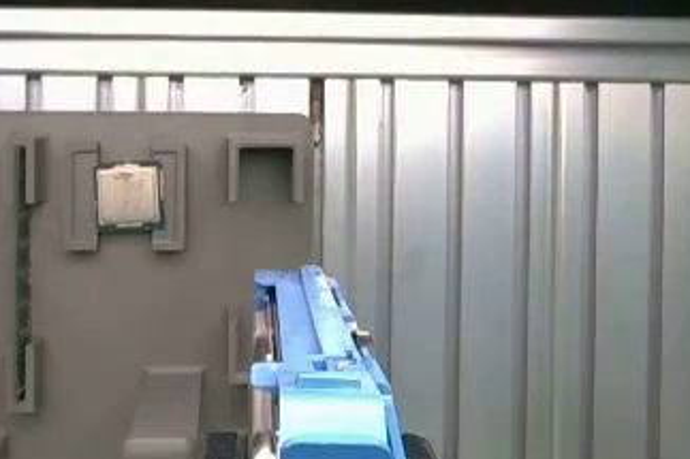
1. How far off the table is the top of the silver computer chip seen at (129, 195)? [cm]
It reaches 2.0 cm.
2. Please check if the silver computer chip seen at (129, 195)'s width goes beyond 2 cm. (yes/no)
yes
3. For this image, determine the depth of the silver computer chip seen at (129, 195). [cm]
It's roughly 45.3 cm from the lens.
